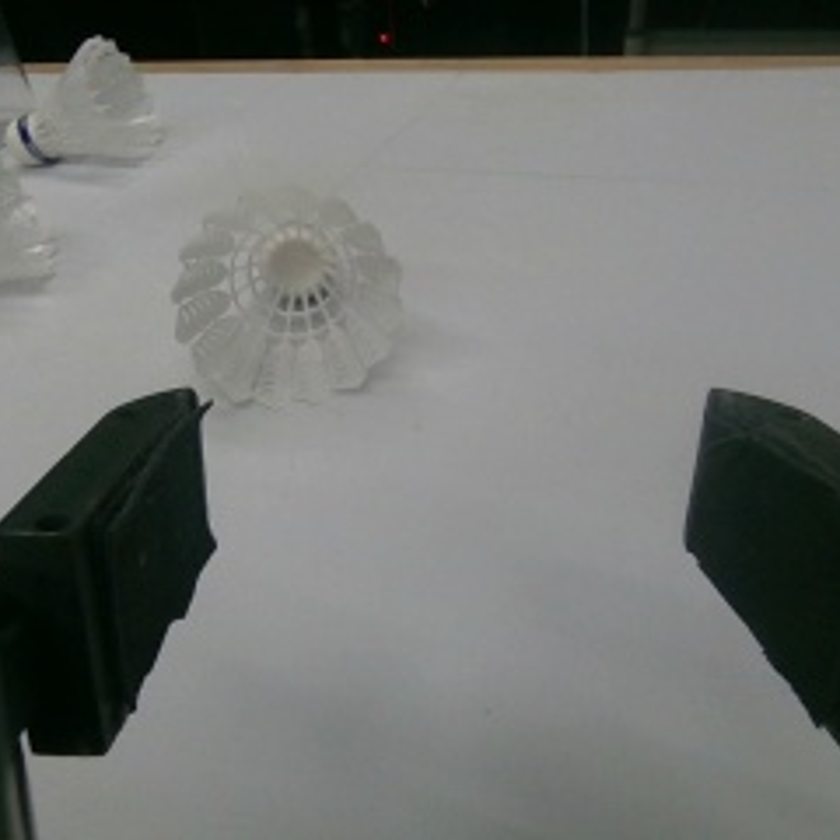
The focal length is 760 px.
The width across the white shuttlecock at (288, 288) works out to 6.2 centimetres.
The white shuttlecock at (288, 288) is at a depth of 22.1 centimetres.
